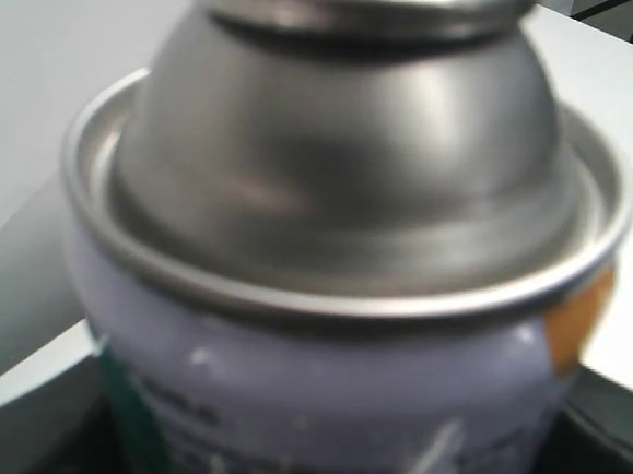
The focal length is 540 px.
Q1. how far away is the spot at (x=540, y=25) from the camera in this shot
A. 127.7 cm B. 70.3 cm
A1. B

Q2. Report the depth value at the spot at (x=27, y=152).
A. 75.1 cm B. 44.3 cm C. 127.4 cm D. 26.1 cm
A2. B

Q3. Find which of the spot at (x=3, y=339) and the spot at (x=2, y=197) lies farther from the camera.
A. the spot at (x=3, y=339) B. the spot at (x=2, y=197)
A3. A

